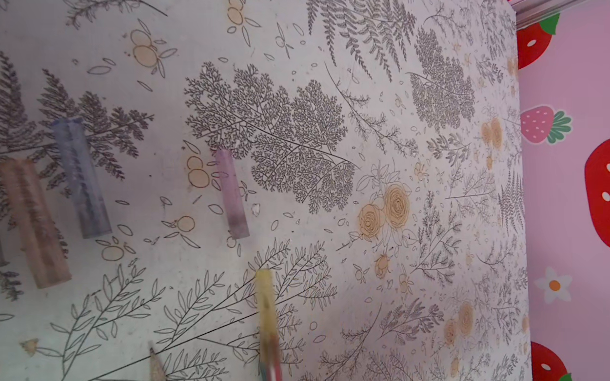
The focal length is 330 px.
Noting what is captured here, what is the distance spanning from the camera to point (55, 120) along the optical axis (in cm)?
15.5

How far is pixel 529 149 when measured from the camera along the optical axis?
554 millimetres

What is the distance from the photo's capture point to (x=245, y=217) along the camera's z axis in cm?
19.4

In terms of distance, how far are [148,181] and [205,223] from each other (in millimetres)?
33

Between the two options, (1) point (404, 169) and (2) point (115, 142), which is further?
(1) point (404, 169)

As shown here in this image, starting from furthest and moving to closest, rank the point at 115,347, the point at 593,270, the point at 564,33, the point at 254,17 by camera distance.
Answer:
the point at 564,33, the point at 593,270, the point at 254,17, the point at 115,347

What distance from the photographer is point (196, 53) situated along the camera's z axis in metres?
0.193

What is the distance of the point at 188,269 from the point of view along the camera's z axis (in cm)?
17.8

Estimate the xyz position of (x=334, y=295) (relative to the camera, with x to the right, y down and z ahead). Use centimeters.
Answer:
(2.3, 7.2, 23.3)

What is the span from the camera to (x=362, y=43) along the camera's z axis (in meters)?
0.278

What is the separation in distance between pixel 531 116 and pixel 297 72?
538 millimetres

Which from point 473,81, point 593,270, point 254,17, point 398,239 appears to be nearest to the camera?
point 254,17

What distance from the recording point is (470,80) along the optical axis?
40.6 centimetres

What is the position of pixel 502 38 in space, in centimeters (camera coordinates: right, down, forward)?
(31.6, -22.5, 48.9)

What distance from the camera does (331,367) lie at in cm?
22.5

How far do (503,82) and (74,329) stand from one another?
0.568 m

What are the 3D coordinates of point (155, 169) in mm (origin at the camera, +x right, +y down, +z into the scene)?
(-70, -9, 175)

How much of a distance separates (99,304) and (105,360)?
23 millimetres

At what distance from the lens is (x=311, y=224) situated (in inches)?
8.97

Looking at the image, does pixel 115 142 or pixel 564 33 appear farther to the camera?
pixel 564 33

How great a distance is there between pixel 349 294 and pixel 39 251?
175mm

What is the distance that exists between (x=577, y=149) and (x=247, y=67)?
573mm
